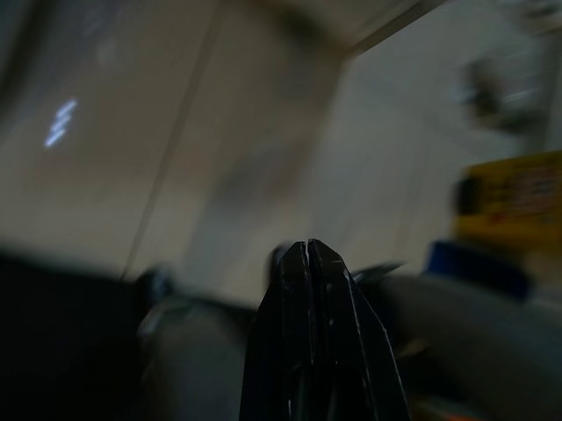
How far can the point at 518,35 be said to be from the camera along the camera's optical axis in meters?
1.097

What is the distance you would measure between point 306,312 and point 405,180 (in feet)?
2.782

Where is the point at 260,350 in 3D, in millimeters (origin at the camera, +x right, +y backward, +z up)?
(-5, -70, -28)

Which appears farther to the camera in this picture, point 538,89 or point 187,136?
point 538,89

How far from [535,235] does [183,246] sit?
2.470ft

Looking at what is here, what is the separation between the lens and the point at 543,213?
78.8 centimetres

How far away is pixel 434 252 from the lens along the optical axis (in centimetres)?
88.3

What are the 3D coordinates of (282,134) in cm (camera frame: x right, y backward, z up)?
(-0.4, -80.7, 16.9)

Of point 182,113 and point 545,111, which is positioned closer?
point 182,113

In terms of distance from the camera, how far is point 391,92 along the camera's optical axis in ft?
2.828

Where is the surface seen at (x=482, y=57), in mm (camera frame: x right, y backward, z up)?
(560, -1004, 430)

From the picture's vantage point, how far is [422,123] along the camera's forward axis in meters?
0.892

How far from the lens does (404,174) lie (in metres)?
0.865

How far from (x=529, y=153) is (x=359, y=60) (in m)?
0.637

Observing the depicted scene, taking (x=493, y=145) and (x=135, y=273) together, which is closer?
(x=135, y=273)

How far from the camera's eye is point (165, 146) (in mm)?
654

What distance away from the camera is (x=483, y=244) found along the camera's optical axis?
0.923 metres

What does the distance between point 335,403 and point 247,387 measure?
1.7 centimetres

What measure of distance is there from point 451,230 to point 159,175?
2.378ft

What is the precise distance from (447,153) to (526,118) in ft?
1.237

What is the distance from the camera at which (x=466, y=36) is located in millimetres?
975
